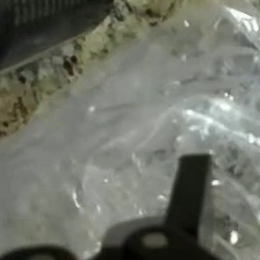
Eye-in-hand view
(1) Is the spot at pixel <192, 179> more than 10 cm from where the picture was taken?
(a) No
(b) Yes
Solution: b
(2) Give an estimate of the distance between the spot at pixel <131, 241> and the spot at pixel <56, 30>.
(a) 25.4 cm
(b) 16.3 cm
Solution: b
(3) The spot at pixel <131, 241> vs the spot at pixel <50, 18>, which is nearer the lens?
(a) the spot at pixel <131, 241>
(b) the spot at pixel <50, 18>
Solution: a
(4) Kindly provide the distance between the spot at pixel <192, 179> and the spot at pixel <50, 18>.
(a) 13.3 cm
(b) 4.9 cm
(c) 8.0 cm
Solution: a
(5) Give me the depth of the spot at pixel <56, 30>.
(a) 26.7 cm
(b) 53.3 cm
(c) 6.7 cm
(d) 13.4 cm
Solution: a
